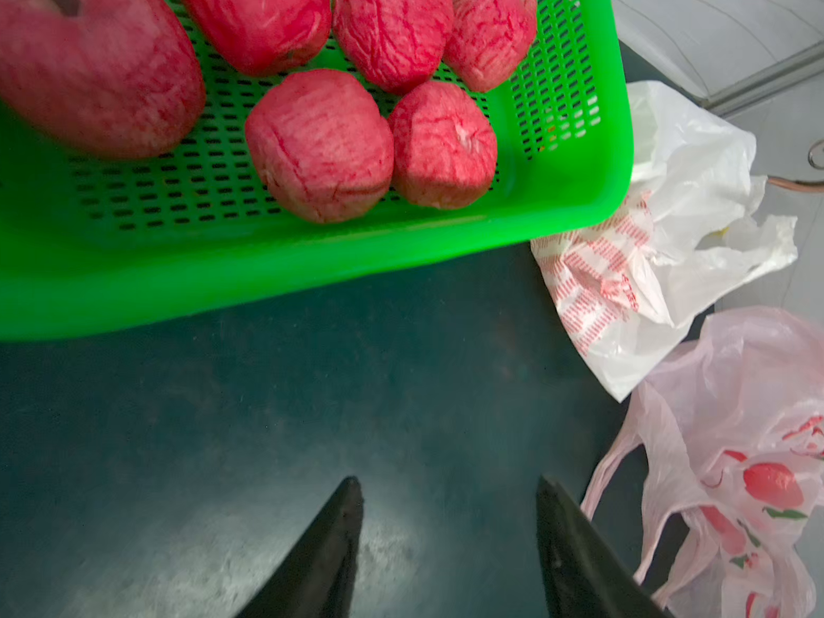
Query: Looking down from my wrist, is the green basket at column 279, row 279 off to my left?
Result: Yes.
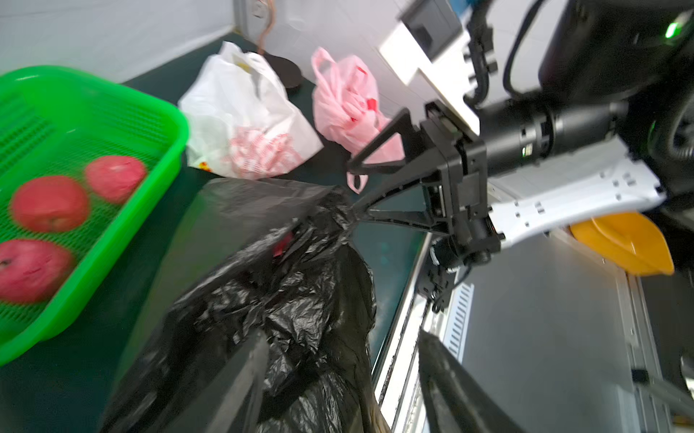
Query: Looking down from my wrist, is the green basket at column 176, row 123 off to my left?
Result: Yes.
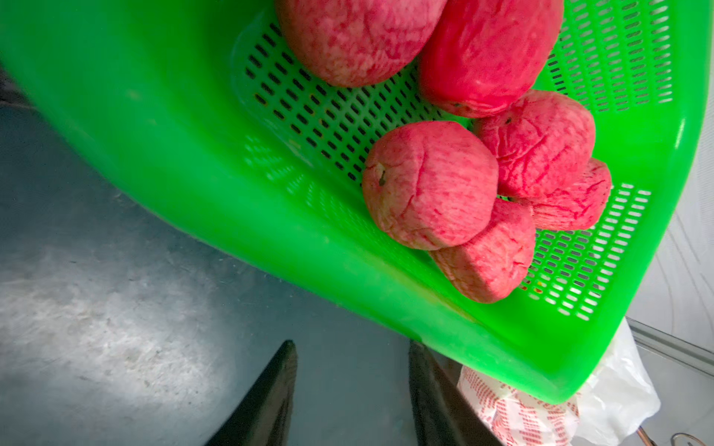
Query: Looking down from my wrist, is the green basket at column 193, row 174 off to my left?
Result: Yes.
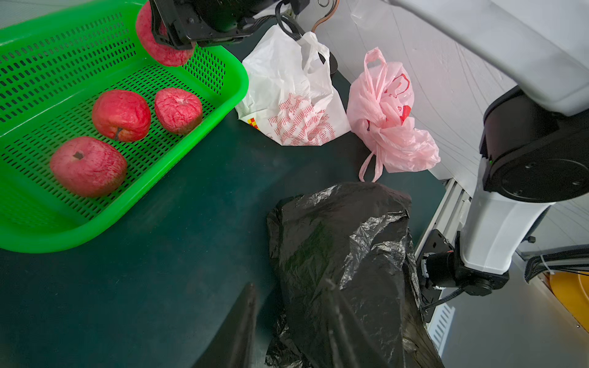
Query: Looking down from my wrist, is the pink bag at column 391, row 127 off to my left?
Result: No.
